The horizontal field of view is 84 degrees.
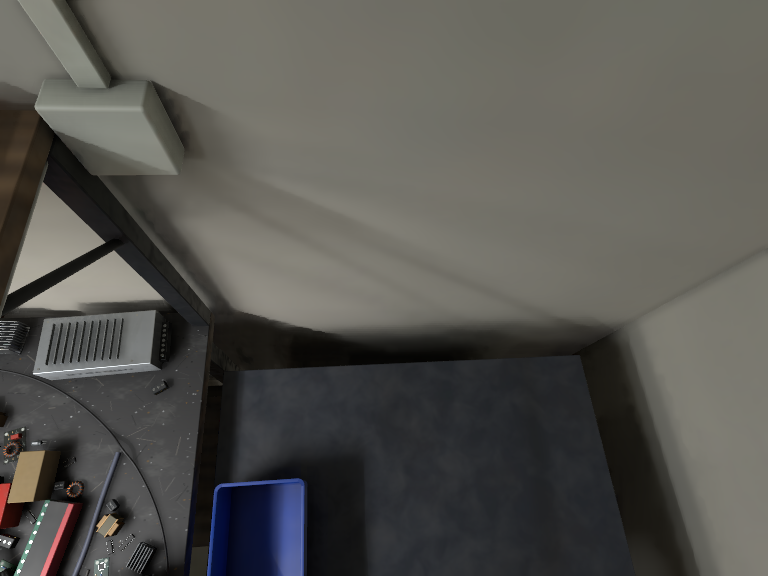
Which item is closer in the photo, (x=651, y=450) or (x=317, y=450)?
(x=317, y=450)

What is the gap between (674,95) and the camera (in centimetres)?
41.6

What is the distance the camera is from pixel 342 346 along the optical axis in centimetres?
114.2

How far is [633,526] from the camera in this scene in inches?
44.25

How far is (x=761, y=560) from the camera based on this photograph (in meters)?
0.78

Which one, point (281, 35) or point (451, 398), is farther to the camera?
point (451, 398)

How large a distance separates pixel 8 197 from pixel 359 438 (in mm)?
622

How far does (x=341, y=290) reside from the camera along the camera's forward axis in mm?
799

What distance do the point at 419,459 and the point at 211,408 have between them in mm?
725

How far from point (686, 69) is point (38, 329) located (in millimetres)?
1003

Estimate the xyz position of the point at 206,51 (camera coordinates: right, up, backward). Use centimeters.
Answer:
(-14.2, 19.0, -34.2)

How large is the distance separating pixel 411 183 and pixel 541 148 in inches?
5.93

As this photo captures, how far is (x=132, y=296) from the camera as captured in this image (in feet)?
2.50

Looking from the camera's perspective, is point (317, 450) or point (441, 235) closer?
point (441, 235)

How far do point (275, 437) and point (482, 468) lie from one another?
0.38 metres

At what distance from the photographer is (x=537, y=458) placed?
792 mm

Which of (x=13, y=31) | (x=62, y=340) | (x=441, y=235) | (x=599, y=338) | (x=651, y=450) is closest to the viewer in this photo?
(x=13, y=31)

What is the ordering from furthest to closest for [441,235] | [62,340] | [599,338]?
[599,338]
[62,340]
[441,235]

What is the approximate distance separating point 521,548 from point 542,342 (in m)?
0.62

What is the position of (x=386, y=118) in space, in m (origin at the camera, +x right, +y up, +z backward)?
(0.002, 0.167, -0.419)

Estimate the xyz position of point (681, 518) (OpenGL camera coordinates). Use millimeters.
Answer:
(670, -519, -960)

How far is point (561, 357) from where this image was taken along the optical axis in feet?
2.87

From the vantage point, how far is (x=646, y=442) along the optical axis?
106.6 centimetres
